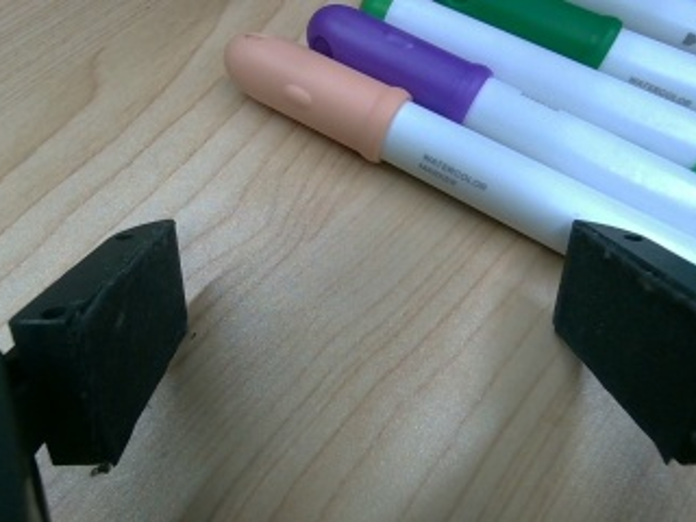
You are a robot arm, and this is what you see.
Taking depth into account, the peach-capped marker at [312, 90] and pixel [133, 249] are 58 millimetres apart.
From the viewpoint of this photo, the peach-capped marker at [312, 90] is 108 millimetres away.
Out of pixel [320, 194] and pixel [133, 249], the one further from the camera is pixel [320, 194].
From where the picture was taken, pixel [85, 175] is about 114 millimetres away.
Measured from the camera, the farther of pixel [388, 79] and pixel [670, 381] is pixel [388, 79].
Pixel [655, 407] sits 65 millimetres from the camera.
In this image, the depth of pixel [564, 377] is roughly 97 millimetres.
The estimated distance from pixel [320, 194] to pixel [564, 377] is 67 millimetres.
